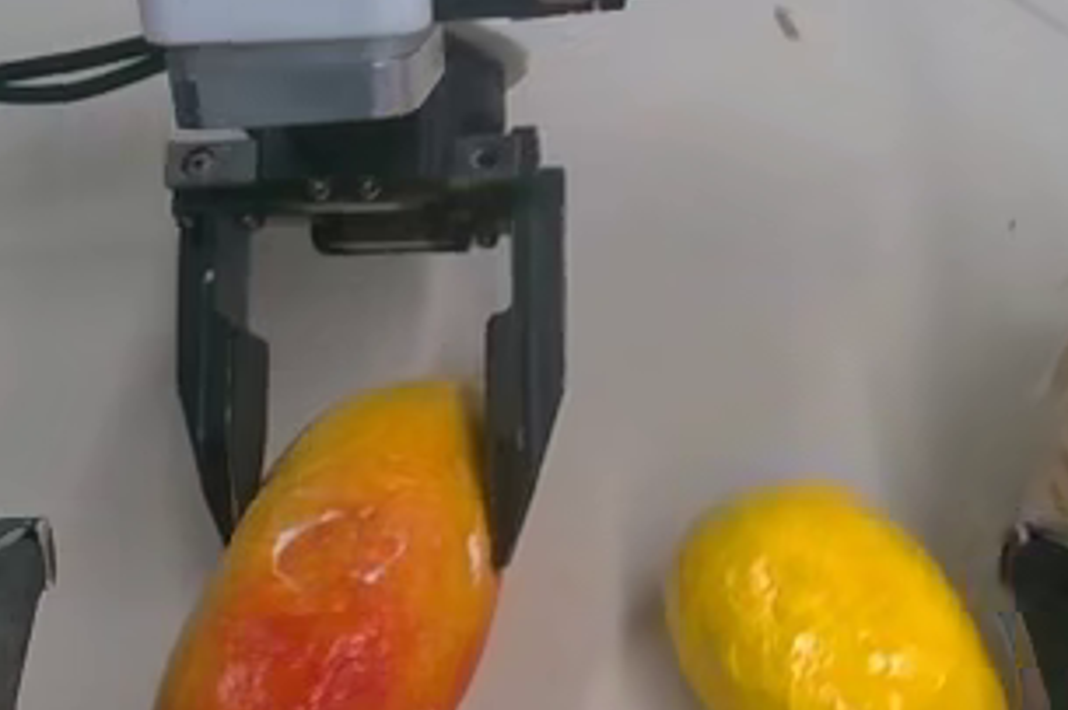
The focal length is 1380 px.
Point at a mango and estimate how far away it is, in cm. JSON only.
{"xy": [334, 638], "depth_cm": 24.3}
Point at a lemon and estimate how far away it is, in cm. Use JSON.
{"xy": [824, 638], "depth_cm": 24.2}
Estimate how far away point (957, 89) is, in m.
0.42
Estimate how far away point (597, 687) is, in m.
0.28
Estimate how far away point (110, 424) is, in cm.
34.2
